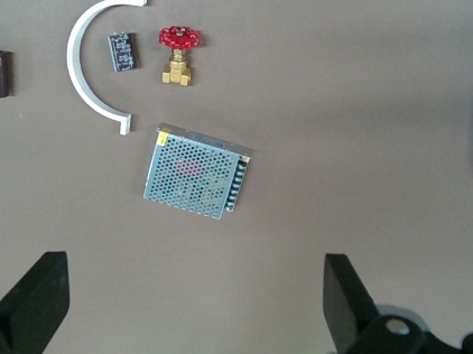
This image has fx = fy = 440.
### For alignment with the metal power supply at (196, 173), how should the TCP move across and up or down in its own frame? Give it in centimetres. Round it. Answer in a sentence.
The gripper should go 3 centimeters to the left and 5 centimeters down.

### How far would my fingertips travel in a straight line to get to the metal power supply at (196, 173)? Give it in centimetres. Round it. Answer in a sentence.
Measured from the fingertips, the metal power supply at (196, 173) is 42 centimeters away.

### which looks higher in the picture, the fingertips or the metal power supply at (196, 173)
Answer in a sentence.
The metal power supply at (196, 173) is higher in the picture.

